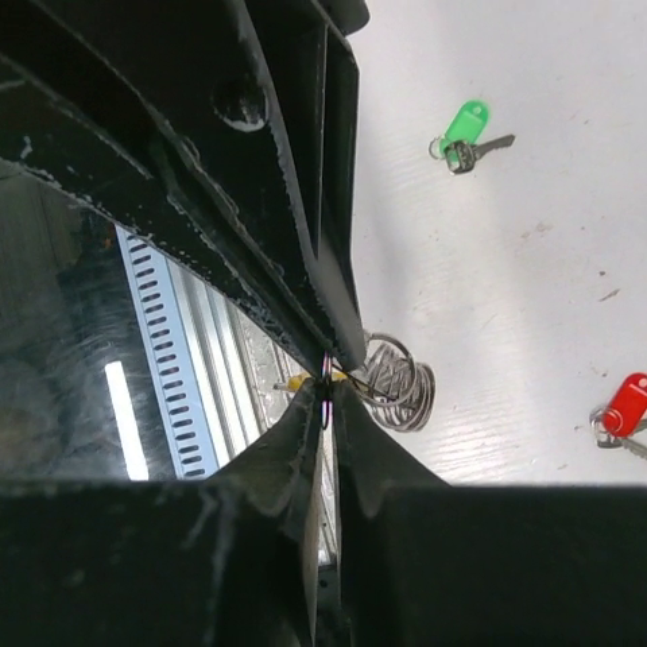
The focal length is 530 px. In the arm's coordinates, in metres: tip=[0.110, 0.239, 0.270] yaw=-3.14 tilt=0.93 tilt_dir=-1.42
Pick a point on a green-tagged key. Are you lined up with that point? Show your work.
Green-tagged key: pixel (468, 124)
Spot straight below the gripper: (394, 361)
Offset right in the image ≈ 0.055 m
Offset up in the image ≈ 0.177 m
Image right, in the arm's axes = (cos(yaw), sin(yaw)) = (cos(-3.14), sin(-3.14)) = (-1.000, -0.002)
Image up, in the arm's axes = (-sin(yaw), cos(yaw)) = (0.002, -1.000)
Move = offset right × image right + offset up × image up = 0.055 × (-1.000, -0.002) + 0.177 × (0.002, -1.000) = (-0.055, -0.177) m
Goal = tip + move = (0.110, 0.239) + (-0.055, -0.177) = (0.055, 0.062) m
Length of the move = √((-0.055)² + (-0.177)²) = 0.185 m
Lined up (within 0.02 m)? 0.185 ≥ 0.02, so no
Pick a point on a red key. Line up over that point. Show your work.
Red key: pixel (626, 410)
Spot straight below the gripper: (394, 361)
Offset right in the image ≈ 0.163 m
Offset up in the image ≈ -0.033 m
Image right, in the arm's axes = (cos(yaw), sin(yaw)) = (cos(-3.14), sin(-3.14)) = (-1.000, -0.002)
Image up, in the arm's axes = (-sin(yaw), cos(yaw)) = (0.002, -1.000)
Move = offset right × image right + offset up × image up = 0.163 × (-1.000, -0.002) + (-0.033) × (0.002, -1.000) = (-0.163, 0.033) m
Goal = tip + move = (0.110, 0.239) + (-0.163, 0.033) = (-0.053, 0.272) m
Length of the move = √((-0.163)² + 0.033²) = 0.166 m
Already lined up (within 0.02 m)? 0.166 ≥ 0.02, so no
